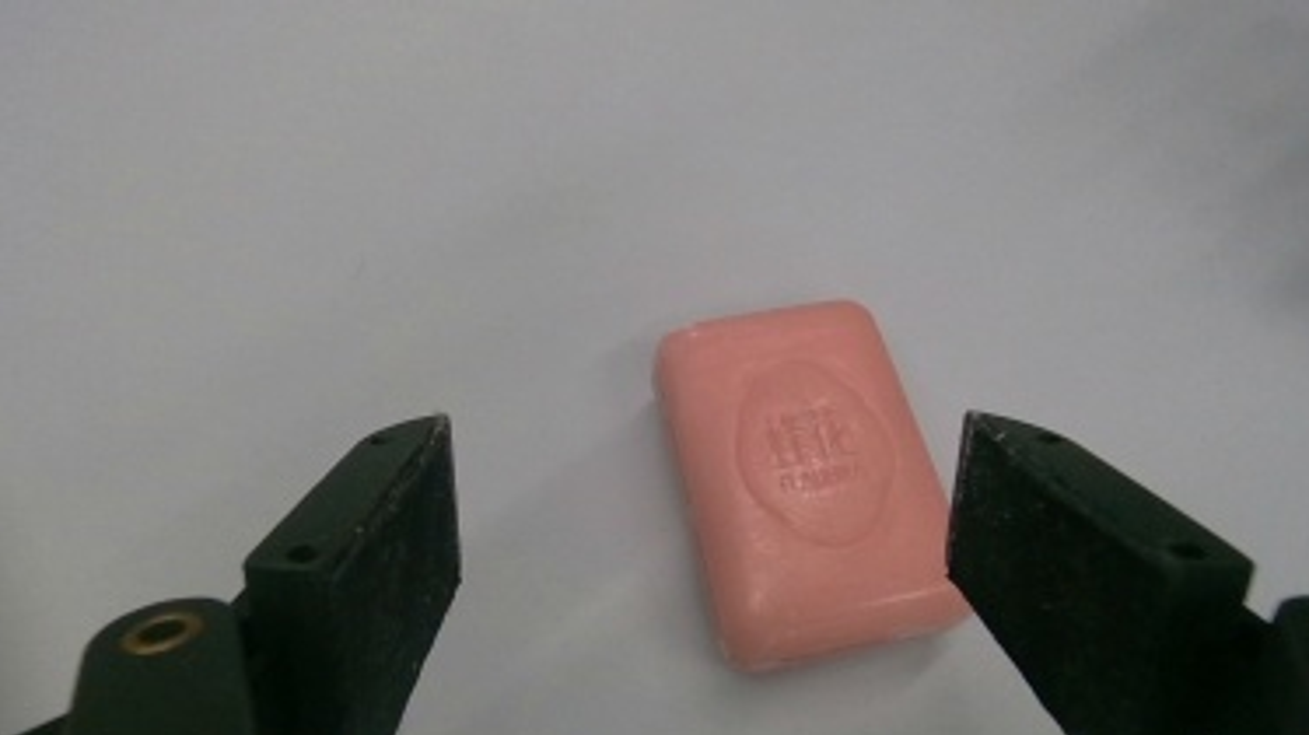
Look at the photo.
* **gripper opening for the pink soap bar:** 5.2 cm
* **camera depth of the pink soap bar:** 16.2 cm
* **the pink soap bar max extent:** 7.6 cm
